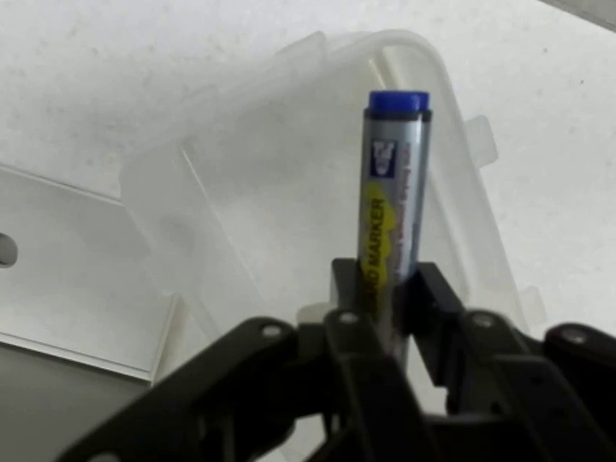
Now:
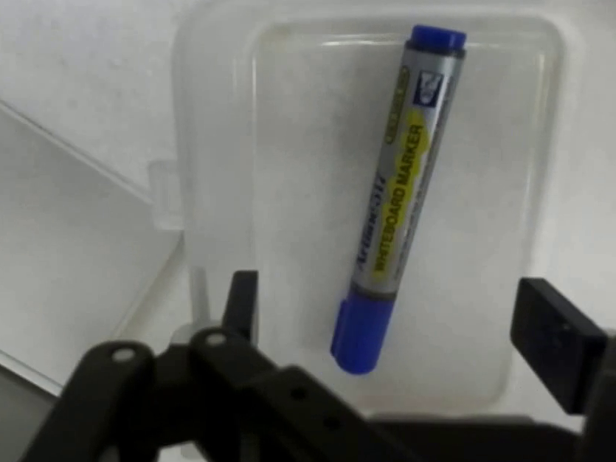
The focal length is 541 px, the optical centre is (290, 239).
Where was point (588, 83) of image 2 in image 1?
[458, 46]
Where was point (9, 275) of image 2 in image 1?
[79, 299]
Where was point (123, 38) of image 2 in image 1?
[113, 106]
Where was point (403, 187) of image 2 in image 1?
moved
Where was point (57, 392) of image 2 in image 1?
[136, 376]
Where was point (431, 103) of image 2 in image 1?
moved
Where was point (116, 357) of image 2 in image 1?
on the gripper
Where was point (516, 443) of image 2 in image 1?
on the gripper
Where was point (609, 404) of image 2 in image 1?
on the gripper
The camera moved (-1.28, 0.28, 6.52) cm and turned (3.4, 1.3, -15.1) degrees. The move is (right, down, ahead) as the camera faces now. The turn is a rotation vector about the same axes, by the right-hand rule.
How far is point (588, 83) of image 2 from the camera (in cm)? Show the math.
Match in image 1: (458, 46)
Lens distortion: small
Corrected for the turn = (458, 46) rotated by (-3.4, -1.3, 15.1) degrees = (481, 130)
Shift in x = 481 - 588 = -107 px
Pixels from centre = 481 - 290 = 191 px
Depth = (focal length · move right - pixels from centre · move ahead) / shift = (541 · (-1.28) - 191 · 6.52) / (-107) = (-692.48 - 1245.32) / (-107) = -1937.8 / (-107) = 18.1 cm
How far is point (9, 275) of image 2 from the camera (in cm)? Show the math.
Match in image 1: (79, 299)
Lens distortion: small
Corrected for the turn = (79, 299) rotated by (-3.4, -1.3, 15.1) degrees = (51, 272)
Shift in x = 51 - 9 = 42 px
Pixels from centre = 51 - 290 = -239 px
Depth = (focal length · move right - pixels from centre · move ahead) / shift = (541 · (-1.28) - (-239) · 6.52) / 42 = (-692.48 - (-1558.28)) / 42 = 865.8 / 42 = 20.6 cm
